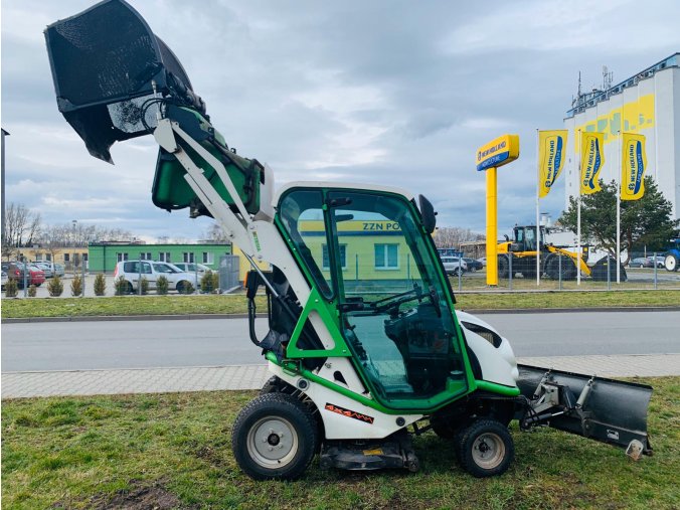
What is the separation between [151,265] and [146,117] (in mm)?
21465

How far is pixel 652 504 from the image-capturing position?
343 centimetres

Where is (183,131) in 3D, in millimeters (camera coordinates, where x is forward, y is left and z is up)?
(3712, 1099, 869)

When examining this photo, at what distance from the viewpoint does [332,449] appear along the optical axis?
3.76 meters

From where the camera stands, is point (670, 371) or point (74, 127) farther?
point (670, 371)

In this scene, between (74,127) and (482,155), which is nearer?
(74,127)

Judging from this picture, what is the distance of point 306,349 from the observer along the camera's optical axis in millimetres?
3721

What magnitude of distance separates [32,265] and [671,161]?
5405 cm

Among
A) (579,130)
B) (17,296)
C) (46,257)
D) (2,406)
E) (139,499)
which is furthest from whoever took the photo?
(46,257)

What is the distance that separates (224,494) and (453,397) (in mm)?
1708

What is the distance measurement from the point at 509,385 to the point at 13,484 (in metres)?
3.63

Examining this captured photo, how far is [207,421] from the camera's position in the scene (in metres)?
5.06

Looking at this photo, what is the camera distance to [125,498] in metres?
3.51

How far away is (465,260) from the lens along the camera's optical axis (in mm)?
46989

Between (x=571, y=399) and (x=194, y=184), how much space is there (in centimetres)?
331

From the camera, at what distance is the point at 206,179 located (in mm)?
3729

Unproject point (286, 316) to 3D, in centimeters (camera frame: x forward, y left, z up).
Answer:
(387, 39, -45)

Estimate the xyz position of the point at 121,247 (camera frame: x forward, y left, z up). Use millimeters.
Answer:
(41579, 17215, 550)

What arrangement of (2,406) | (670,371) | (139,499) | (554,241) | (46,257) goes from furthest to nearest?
1. (46,257)
2. (554,241)
3. (670,371)
4. (2,406)
5. (139,499)

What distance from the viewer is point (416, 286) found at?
390 cm

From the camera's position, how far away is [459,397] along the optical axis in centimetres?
382

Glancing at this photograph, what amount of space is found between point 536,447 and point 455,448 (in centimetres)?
100

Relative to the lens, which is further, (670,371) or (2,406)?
(670,371)
